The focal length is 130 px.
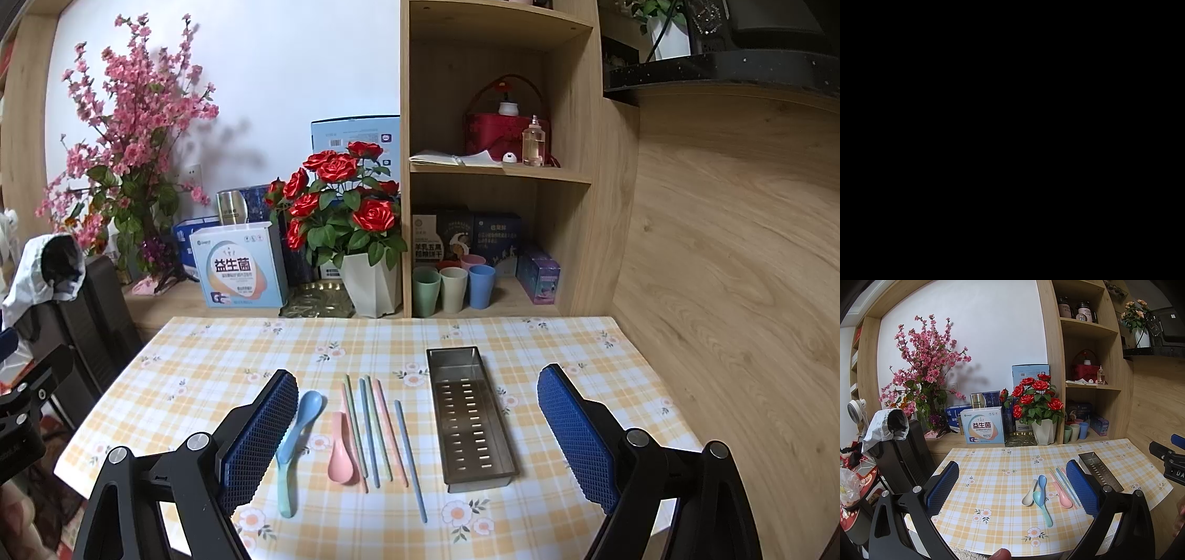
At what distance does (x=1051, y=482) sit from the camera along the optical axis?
481 millimetres

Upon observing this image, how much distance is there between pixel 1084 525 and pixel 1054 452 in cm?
44.6

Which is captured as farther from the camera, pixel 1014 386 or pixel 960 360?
pixel 1014 386

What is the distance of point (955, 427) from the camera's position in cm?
109.6

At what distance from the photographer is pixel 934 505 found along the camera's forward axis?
0.065 meters

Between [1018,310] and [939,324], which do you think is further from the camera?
[939,324]

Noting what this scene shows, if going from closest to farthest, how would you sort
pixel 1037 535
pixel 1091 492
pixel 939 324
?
pixel 1091 492, pixel 1037 535, pixel 939 324

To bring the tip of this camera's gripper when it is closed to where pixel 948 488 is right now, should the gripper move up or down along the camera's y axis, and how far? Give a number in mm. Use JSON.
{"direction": "down", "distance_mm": 18}

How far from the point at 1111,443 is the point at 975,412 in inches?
36.15

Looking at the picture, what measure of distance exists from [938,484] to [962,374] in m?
1.116

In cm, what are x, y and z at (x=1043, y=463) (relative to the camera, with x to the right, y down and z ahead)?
(15.7, 19.6, 60.8)

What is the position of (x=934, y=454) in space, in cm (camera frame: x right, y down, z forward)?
(-56.5, 23.3, 84.6)

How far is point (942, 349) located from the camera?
912mm

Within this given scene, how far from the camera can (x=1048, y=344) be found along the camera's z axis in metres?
0.807

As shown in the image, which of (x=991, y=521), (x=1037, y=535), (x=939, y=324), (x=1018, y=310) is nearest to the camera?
(x=1037, y=535)

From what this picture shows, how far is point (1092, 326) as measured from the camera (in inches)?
20.02

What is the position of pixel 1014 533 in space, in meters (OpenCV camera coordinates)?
(0.008, 0.325, 0.292)

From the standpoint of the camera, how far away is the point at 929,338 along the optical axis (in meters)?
0.689

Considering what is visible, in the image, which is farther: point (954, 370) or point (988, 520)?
point (954, 370)

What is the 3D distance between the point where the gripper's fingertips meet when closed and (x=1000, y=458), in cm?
57.4

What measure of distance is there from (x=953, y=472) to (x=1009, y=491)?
42.5 cm

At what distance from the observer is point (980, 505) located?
1.311 feet

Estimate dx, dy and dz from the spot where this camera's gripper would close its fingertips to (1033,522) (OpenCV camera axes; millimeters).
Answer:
(68, 274, 192)

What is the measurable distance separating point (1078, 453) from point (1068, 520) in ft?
1.341

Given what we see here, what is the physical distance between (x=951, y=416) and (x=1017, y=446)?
25.81 inches

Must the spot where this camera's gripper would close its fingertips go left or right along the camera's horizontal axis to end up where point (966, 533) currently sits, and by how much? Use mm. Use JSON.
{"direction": "left", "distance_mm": 140}

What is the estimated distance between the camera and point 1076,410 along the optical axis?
888 mm
